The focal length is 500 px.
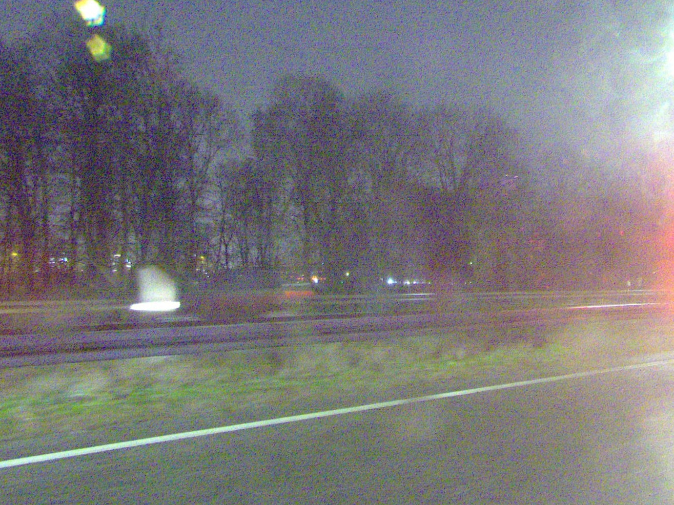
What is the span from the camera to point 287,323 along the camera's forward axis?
21.1 feet

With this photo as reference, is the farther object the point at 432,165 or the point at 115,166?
the point at 115,166

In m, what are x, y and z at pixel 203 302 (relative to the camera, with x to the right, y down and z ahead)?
(-3.36, 1.23, 12.72)

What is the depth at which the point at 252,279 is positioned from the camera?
1340 cm

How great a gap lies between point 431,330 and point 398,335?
1.89 ft

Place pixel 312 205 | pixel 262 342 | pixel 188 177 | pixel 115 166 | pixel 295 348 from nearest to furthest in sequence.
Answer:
pixel 262 342, pixel 295 348, pixel 312 205, pixel 115 166, pixel 188 177

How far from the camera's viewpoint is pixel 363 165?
100 feet

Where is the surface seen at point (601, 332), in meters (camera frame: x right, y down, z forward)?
(5.18, 1.51, 9.77)

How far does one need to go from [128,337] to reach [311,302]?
29.5 ft

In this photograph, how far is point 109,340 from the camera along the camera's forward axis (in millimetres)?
5458

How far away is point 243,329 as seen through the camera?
20.3 feet

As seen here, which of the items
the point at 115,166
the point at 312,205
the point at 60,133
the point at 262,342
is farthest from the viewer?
the point at 115,166

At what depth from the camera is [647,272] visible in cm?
3758

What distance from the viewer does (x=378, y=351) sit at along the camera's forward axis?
713 centimetres

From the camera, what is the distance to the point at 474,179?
1069 inches

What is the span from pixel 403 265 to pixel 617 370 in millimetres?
20467

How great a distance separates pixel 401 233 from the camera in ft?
89.0

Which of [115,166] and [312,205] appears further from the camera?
[115,166]

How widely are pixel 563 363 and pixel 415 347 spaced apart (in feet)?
7.49

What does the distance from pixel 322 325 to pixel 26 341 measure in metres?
3.37

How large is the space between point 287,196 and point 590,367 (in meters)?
19.4

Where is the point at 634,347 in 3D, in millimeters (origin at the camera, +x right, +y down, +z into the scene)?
(5323, 1630, 8945)

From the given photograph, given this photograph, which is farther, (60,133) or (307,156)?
(60,133)
